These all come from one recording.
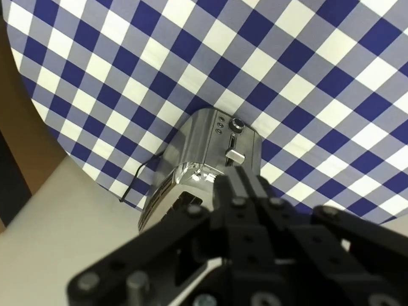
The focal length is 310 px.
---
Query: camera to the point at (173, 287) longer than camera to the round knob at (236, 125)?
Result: no
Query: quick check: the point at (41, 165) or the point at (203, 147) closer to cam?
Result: It looks like the point at (203, 147) is nearer.
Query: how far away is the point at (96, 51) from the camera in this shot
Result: The camera is 563 mm from the point at (96, 51).
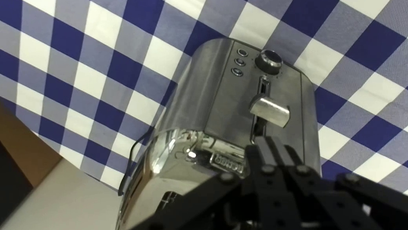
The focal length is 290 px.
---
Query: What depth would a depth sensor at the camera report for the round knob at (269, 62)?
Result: 284 mm.
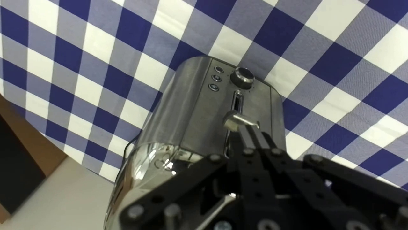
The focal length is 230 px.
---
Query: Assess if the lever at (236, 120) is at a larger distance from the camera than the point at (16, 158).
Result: no
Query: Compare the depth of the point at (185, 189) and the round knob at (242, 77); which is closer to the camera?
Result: The point at (185, 189) is in front.
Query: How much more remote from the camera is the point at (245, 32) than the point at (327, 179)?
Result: My estimate is 171 mm.
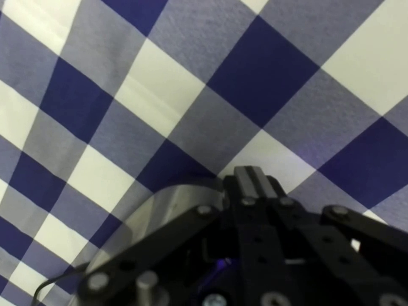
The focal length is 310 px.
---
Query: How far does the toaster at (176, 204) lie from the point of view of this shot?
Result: Depth: 172 mm.
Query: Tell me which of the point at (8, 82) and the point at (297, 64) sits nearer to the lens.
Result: Closer: the point at (297, 64)
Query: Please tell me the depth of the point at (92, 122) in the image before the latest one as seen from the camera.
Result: Depth: 415 mm.
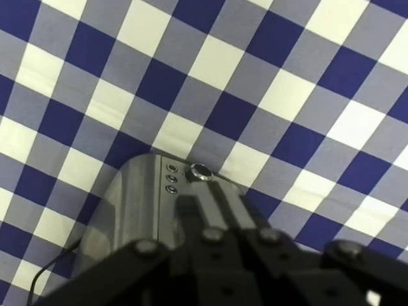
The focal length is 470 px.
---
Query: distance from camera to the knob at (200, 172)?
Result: The depth is 470 mm.
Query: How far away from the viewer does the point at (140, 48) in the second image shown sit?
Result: About 365 mm from the camera.
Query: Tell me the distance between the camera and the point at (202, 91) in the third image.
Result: Its depth is about 239 mm.
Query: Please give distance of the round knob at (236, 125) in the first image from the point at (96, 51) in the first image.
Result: They're about 291 mm apart.
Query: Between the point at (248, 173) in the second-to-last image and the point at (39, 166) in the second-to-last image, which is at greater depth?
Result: That would be the point at (39, 166) in the second-to-last image.
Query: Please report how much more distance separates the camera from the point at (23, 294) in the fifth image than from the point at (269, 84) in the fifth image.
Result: Around 89 mm deeper.
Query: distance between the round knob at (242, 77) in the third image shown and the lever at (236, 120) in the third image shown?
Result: Straight line: 89 mm.
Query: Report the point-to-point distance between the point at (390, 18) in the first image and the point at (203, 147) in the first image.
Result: That's roughly 332 mm.
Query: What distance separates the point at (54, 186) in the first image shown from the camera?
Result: Depth: 1146 mm.
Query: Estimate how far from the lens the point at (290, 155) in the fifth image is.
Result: About 528 mm.
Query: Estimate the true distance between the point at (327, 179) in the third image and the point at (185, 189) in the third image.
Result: That's roughly 69 mm.
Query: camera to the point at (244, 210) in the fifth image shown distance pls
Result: About 152 mm.
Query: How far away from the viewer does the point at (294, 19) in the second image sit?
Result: 306 mm from the camera.
